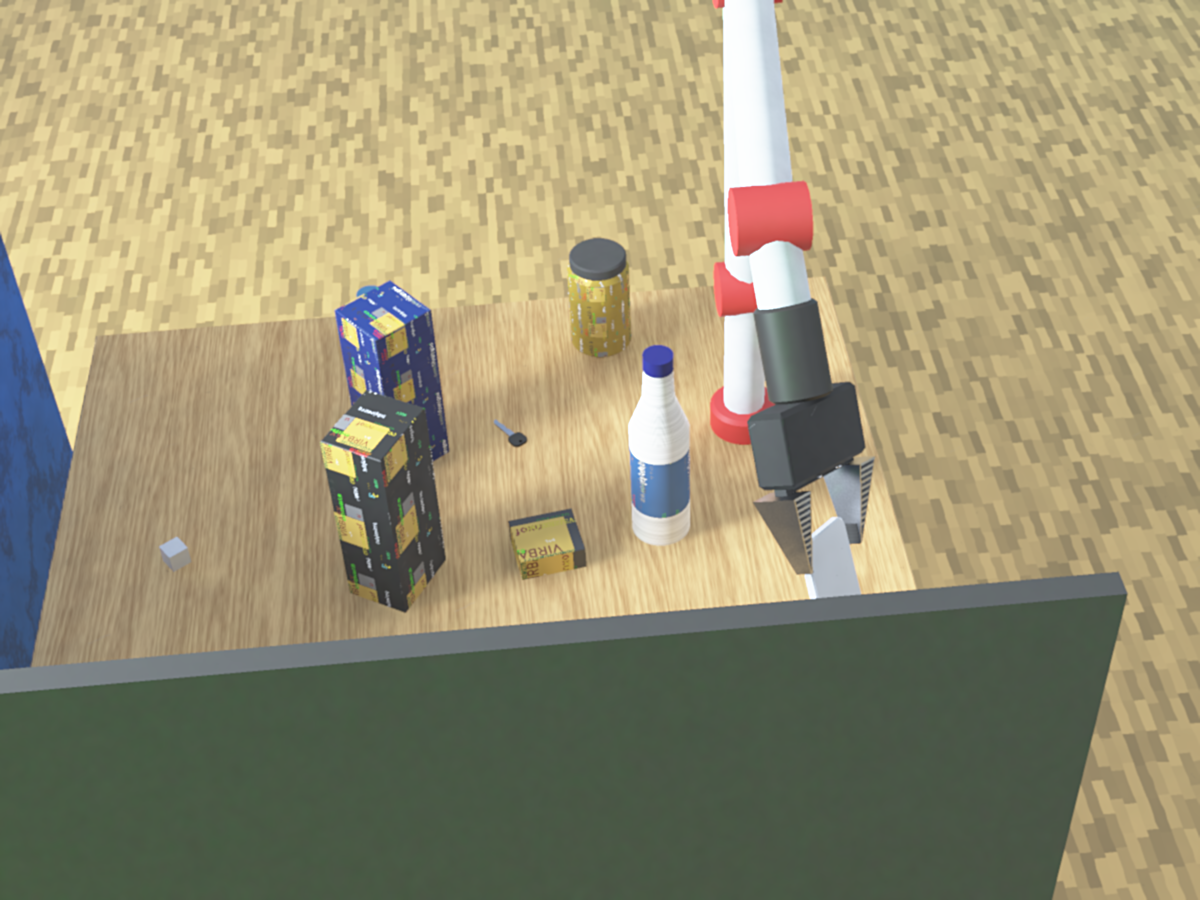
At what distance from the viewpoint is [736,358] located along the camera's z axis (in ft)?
6.095

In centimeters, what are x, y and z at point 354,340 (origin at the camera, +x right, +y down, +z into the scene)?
(-25.1, -11.2, 180.1)

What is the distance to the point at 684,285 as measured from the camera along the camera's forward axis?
3.444m

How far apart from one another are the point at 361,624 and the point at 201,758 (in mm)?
565

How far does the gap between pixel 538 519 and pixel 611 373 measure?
0.272 m

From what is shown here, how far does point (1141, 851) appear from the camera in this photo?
2.465 m

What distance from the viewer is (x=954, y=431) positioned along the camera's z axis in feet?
10.202

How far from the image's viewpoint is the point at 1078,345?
3268 millimetres

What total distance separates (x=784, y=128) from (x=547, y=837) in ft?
2.018

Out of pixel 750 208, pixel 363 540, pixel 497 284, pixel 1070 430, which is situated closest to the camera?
pixel 750 208

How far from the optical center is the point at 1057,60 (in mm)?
4001

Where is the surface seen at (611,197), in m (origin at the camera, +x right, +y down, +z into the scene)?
(0.024, -0.526, 3.671)

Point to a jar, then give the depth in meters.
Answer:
[599, 297], 1.973 meters

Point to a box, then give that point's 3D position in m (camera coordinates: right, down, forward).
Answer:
(385, 499), at (-0.201, 0.046, 1.652)

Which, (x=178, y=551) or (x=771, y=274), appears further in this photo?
(x=178, y=551)

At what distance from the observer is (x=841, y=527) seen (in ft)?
4.867

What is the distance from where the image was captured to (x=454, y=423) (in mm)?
1966

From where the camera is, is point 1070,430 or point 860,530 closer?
point 860,530

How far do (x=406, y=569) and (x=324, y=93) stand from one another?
2.501 m
